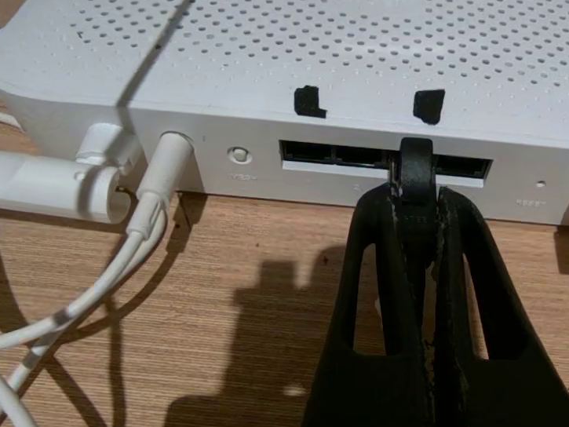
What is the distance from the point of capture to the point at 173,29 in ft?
0.534

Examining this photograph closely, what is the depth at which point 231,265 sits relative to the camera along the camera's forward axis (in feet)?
0.546

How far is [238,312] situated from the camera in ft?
0.514

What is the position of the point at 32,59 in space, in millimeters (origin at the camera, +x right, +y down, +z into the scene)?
(-72, -45, 162)

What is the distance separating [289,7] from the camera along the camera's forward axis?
0.537 ft

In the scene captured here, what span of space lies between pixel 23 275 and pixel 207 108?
82mm

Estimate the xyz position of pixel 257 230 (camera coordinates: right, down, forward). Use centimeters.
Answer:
(-0.9, 0.6, 17.3)

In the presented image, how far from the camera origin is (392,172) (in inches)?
5.61

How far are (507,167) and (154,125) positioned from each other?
0.102m

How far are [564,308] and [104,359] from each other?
13.8 centimetres

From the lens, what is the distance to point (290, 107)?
14.3 centimetres

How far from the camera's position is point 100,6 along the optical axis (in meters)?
0.172

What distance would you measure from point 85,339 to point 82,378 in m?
0.012

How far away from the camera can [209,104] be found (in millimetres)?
146
